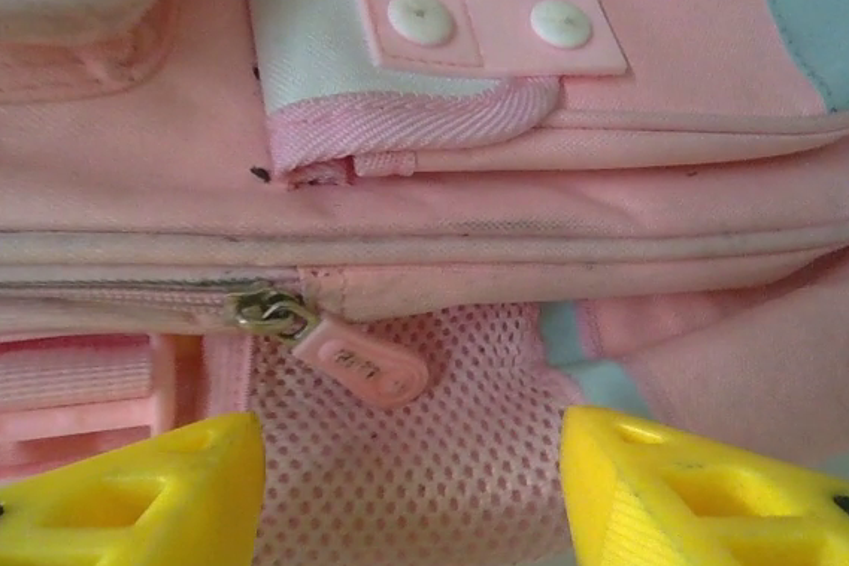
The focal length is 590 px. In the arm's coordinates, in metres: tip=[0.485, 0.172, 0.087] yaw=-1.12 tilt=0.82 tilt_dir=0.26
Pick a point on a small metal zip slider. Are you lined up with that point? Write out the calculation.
Small metal zip slider: pixel (255, 309)
Going straight down, the gripper lands at: (384, 439)
Error right in the image ≈ -0.026 m
Error up in the image ≈ 0.022 m
Image right, in the arm's axes = (cos(yaw), sin(yaw)) = (cos(-1.12), sin(-1.12)) = (0.436, -0.900)
Image up, in the arm's axes = (-sin(yaw), cos(yaw)) = (0.900, 0.436)
Move = error right × image right + error up × image up = -0.026 × (0.436, -0.900) + 0.022 × (0.900, 0.436) = (0.008, 0.033) m
Goal = tip + move = (0.485, 0.172) + (0.008, 0.033) = (0.493, 0.205) m
Length of the move = √(0.008² + 0.033²) = 0.034 m
Lined up (within 0.02 m)? 0.034 ≥ 0.02, so no
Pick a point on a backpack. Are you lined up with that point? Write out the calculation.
Backpack: pixel (488, 250)
Going straight down, the gripper lands at: (384, 439)
Error right in the image ≈ 0.017 m
Error up in the image ≈ 0.034 m
Image right, in the arm's axes = (cos(yaw), sin(yaw)) = (cos(-1.12), sin(-1.12)) = (0.436, -0.900)
Image up, in the arm's axes = (-sin(yaw), cos(yaw)) = (0.900, 0.436)
Move = error right × image right + error up × image up = 0.017 × (0.436, -0.900) + 0.034 × (0.900, 0.436) = (0.038, 0.000) m
Goal = tip + move = (0.485, 0.172) + (0.038, 0.000) = (0.523, 0.172) m
Length of the move = √(0.038² + 0.000²) = 0.038 m
Lined up (within 0.02 m)? 0.038 ≥ 0.02, so no
